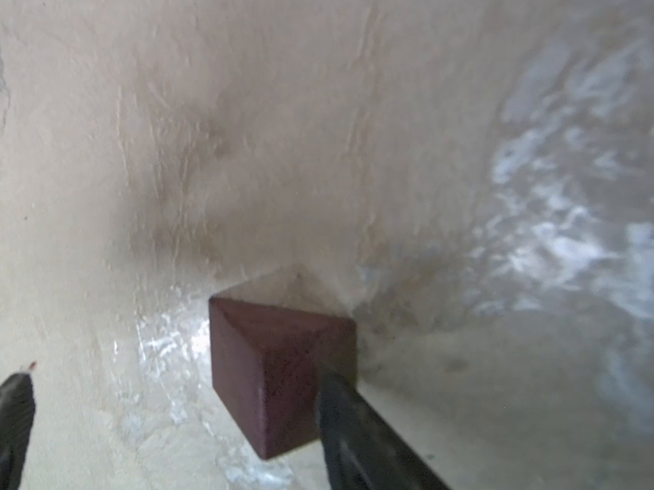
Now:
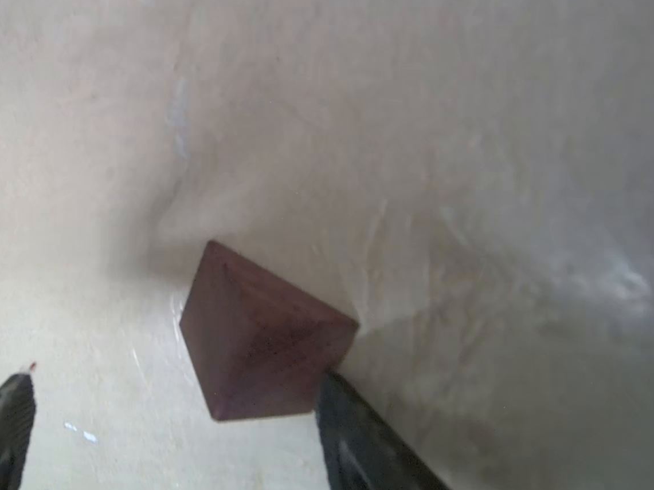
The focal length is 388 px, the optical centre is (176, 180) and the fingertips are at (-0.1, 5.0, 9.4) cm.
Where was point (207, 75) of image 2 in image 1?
[7, 26]
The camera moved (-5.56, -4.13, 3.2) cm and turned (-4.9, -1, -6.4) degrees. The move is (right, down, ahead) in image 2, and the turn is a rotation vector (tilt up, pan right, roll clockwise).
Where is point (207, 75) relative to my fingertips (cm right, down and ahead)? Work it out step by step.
Same point in image 1: (7, 26)
Lens distortion: small
Without the rotation = (7, 26) rotated by (4.9, 1, 6.4) degrees = (29, -31)
Shift in x = 29 - 207 = -178 px
Pixels from centre = 29 - 176 = -147 px
Depth = (focal length × move right - pixels from centre × move ahead) / shift = (388 × (-5.56) - (-147) × 3.2) / (-178) = (-2157.28 - (-470.4)) / (-178) = -1686.88 / (-178) = 9.5 cm
Right of the camera ≈ 0.7 cm
Down from the camera ≈ -2.4 cm
From the fingertips = (right, down, depth) - fingertips = (0.7, -2.4, 9.5) - (-0.1, 5.0, 9.4) = (0.8, -7.4, 0.1) cm
Between the fingers? no
